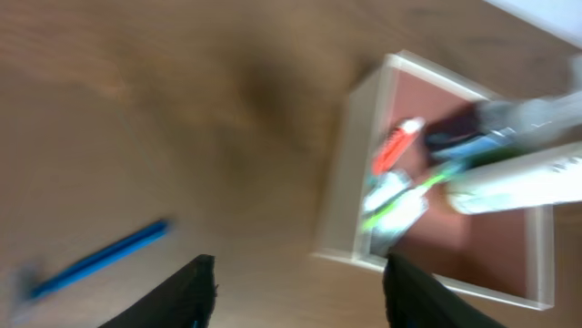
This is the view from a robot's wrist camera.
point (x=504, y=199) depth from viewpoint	292 millimeters
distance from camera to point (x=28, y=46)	270 millimeters
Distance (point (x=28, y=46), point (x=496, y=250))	509 millimeters
